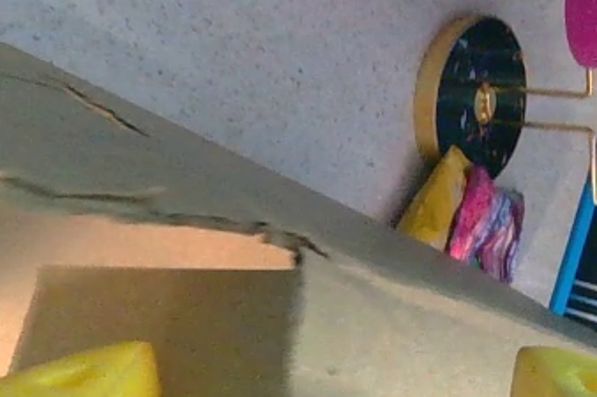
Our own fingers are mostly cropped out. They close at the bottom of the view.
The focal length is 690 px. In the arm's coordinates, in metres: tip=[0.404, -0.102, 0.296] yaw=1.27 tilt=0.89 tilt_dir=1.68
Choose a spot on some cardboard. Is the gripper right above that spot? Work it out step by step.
Cardboard: pixel (338, 373)
Spot straight below the gripper: (318, 374)
Error right in the picture ~ 0.005 m
Error up in the picture ~ -0.002 m
Picture right, in the arm's axes = (cos(yaw), sin(yaw)) = (cos(1.27), sin(1.27)) = (0.296, 0.955)
Picture up, in the arm's axes = (-sin(yaw), cos(yaw)) = (-0.955, 0.296)
Move = error right * picture right + error up * picture up = 0.005 * (0.296, 0.955) + (-0.002) * (-0.955, 0.296) = (0.003, 0.004) m
New position = tip + move = (0.404, -0.102) + (0.003, 0.004) = (0.407, -0.098) m
Length of the move = sqrt(0.003**2 + 0.004**2) = 0.005 m
Lined up (within 0.02 m)? 0.005 < 0.02, so yes
